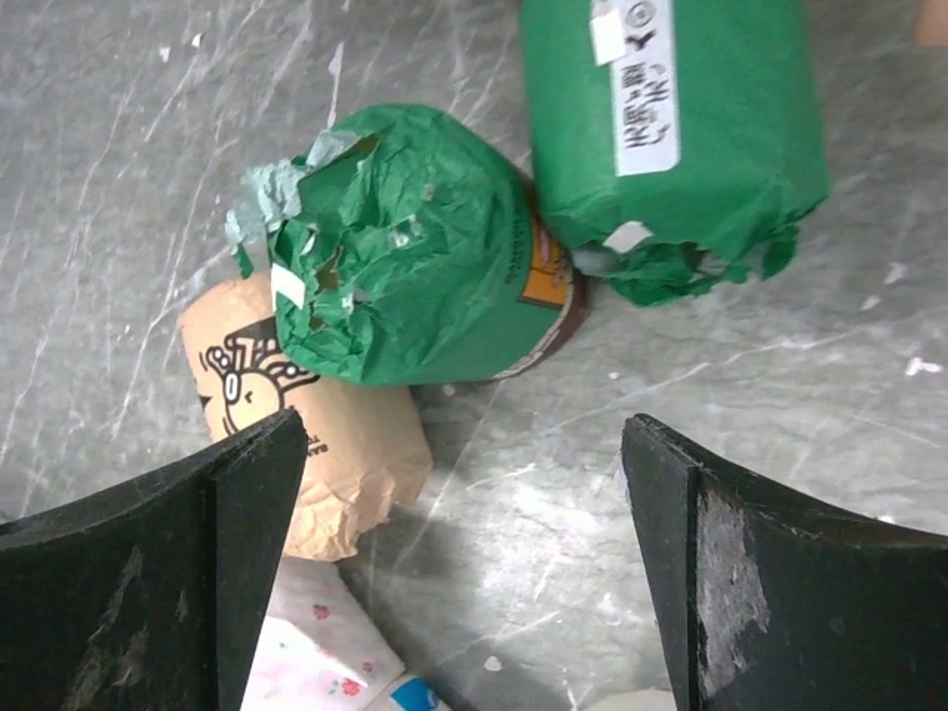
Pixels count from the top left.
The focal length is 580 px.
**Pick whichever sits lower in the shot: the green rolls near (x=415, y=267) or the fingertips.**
the fingertips

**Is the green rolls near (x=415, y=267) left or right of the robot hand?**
left

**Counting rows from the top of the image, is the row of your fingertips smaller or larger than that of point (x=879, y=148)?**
larger

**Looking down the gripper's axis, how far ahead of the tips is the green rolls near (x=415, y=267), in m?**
0.056 m

